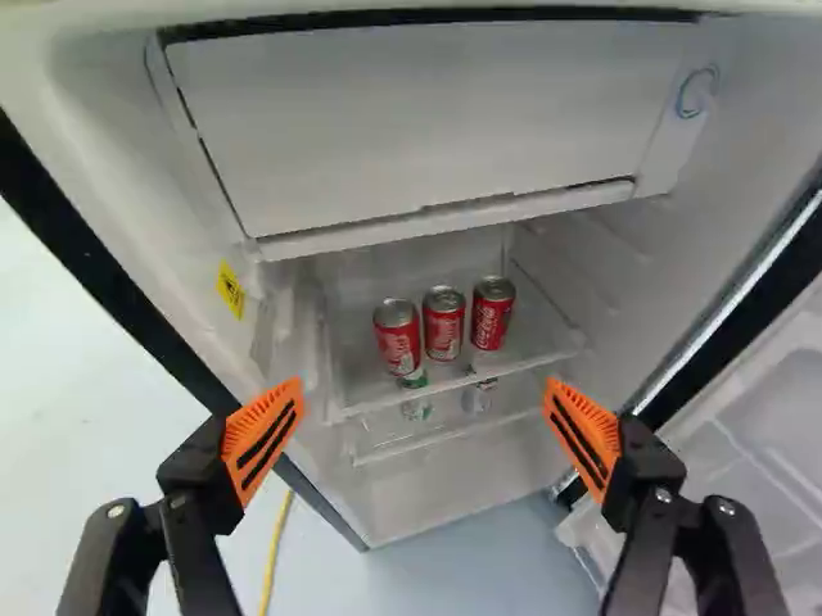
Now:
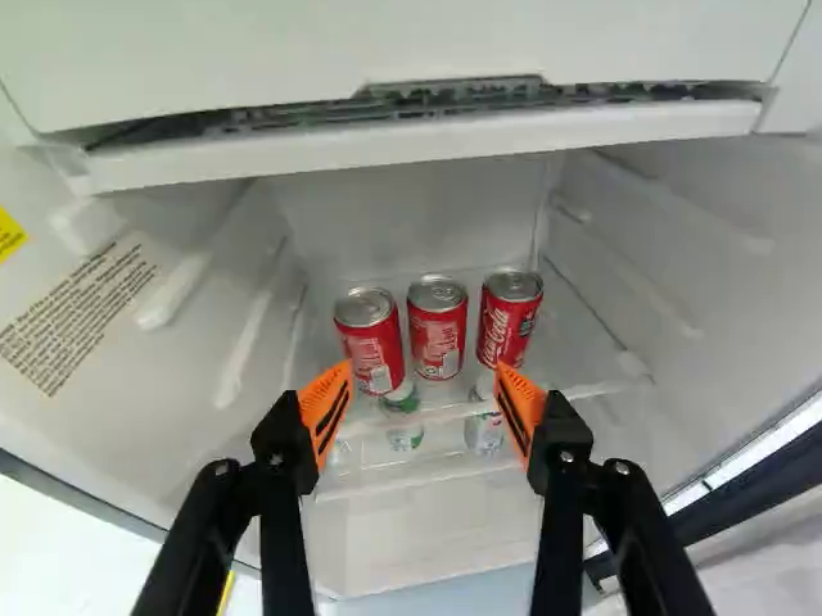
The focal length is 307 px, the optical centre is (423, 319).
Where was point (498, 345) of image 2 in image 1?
[487, 332]
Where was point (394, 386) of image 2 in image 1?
[415, 368]
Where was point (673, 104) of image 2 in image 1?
[582, 191]
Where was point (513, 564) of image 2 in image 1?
[500, 503]
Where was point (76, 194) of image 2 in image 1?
[251, 263]
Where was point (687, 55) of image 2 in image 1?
[586, 171]
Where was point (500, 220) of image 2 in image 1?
[477, 233]
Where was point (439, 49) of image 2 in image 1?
[461, 185]
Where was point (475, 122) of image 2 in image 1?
[477, 211]
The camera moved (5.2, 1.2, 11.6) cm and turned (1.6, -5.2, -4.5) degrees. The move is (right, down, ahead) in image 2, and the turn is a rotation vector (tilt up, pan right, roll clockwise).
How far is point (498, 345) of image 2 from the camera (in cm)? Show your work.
In image 1: (487, 332)
Lens distortion: small
With the camera's turn undone = (487, 332) rotated by (-1.6, 5.2, 4.5) degrees = (515, 347)
Parallax in x = 515 - 498 = 17 px
Pixels from centre = 515 - 423 = 92 px
Depth = (focal length * move right - pixels from centre * move ahead) / parallax = (307 * 5.2 - 92 * 11.6) / 17 = (1596.4 - 1067.2) / 17 = 529.2 / 17 = 31.1 cm
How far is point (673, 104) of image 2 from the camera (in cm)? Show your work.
In image 1: (582, 191)
Lens distortion: small
With the camera's turn undone = (582, 191) rotated by (-1.6, 5.2, 4.5) degrees = (627, 209)
Parallax in y = 209 - 104 = 105 px
Pixels from centre = 209 - 319 = -110 px
Depth = (focal length * move down - pixels from centre * move ahead) / parallax = (307 * 1.2 - (-110) * 11.6) / 105 = (368.4 - (-1276)) / 105 = 1644.4 / 105 = 15.7 cm
